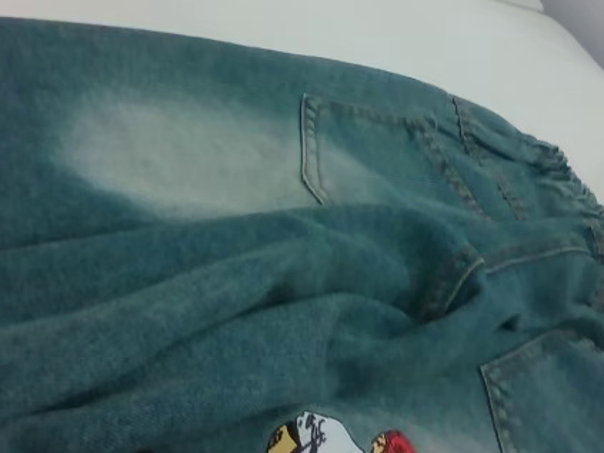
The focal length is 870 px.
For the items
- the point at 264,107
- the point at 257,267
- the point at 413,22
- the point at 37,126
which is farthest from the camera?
the point at 413,22

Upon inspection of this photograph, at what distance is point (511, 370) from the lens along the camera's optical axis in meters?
0.40

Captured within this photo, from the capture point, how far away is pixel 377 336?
31.7 cm

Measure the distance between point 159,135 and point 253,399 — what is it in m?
0.15

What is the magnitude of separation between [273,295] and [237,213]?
0.270 feet

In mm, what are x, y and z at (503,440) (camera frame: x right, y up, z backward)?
(81, -87, -358)

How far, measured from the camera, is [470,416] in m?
0.36

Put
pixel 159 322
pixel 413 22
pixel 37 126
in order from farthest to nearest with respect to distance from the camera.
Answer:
pixel 413 22
pixel 37 126
pixel 159 322

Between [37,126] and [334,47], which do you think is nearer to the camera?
[37,126]

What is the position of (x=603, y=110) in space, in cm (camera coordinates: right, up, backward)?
(26.5, 10.2, -79.5)

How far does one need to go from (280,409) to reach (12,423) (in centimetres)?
10.2

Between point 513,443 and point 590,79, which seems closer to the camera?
point 513,443

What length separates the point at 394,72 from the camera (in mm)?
562

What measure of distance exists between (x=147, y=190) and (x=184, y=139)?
45mm

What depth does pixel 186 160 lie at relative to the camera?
355 mm

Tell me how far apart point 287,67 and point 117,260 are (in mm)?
205

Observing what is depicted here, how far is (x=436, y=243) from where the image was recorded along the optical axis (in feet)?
1.19

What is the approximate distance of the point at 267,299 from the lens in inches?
10.80

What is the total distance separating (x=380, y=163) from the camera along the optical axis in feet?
1.48

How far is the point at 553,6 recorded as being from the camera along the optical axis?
3.127ft

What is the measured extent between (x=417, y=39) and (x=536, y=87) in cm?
14.5

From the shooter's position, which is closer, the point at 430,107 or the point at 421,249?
the point at 421,249

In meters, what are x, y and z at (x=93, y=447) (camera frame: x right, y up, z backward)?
(-0.049, -0.052, -0.201)
